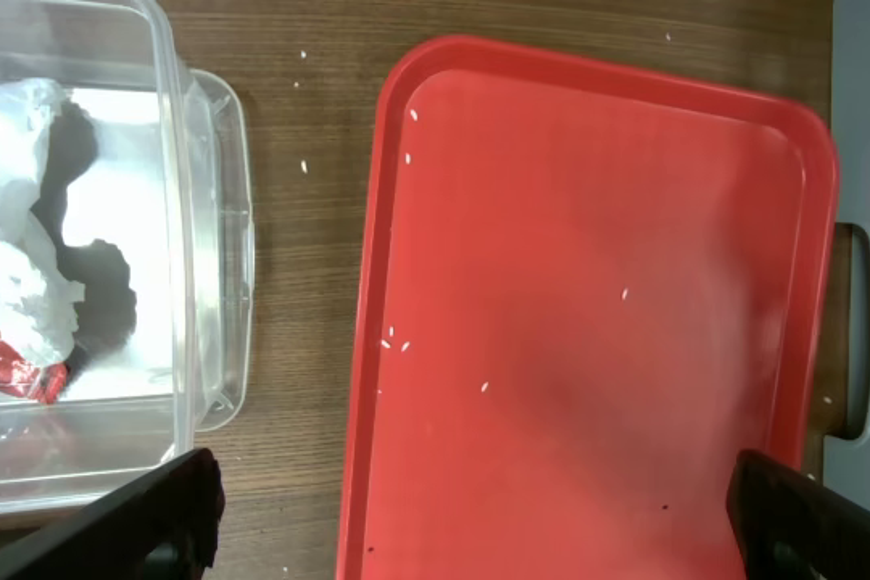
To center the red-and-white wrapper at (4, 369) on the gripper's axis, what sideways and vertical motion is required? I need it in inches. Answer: The gripper should go 9.0 in left and 2.8 in down.
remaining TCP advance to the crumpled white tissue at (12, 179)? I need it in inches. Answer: About 6.2 in, forward only.
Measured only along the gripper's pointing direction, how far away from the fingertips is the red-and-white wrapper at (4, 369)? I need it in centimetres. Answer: Around 13.5 cm forward.
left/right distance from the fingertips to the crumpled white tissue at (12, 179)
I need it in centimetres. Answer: Best guess: 20.8 cm left.
